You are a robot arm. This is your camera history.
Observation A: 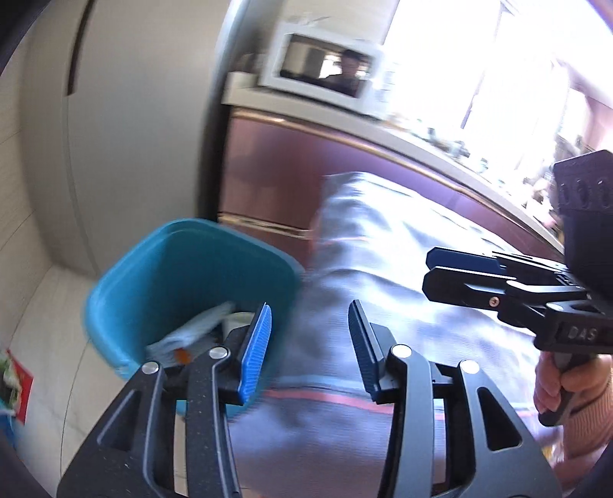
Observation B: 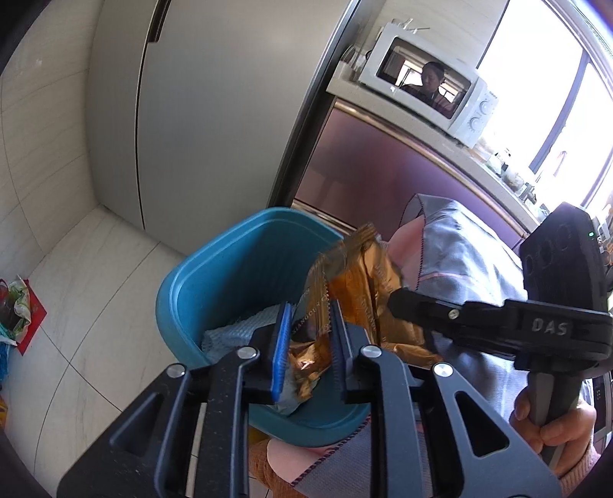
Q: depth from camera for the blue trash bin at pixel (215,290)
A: 23.9 centimetres
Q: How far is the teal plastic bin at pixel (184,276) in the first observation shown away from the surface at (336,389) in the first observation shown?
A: 24.6 centimetres
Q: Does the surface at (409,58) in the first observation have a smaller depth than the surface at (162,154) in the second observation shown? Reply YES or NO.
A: NO
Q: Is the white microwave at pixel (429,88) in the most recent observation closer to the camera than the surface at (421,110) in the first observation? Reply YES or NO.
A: YES
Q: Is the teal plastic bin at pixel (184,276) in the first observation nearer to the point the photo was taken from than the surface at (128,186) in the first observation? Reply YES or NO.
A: YES
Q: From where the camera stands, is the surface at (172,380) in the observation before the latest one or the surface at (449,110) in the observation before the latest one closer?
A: the surface at (172,380) in the observation before the latest one
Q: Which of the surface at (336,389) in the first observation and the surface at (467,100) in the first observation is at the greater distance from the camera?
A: the surface at (467,100) in the first observation
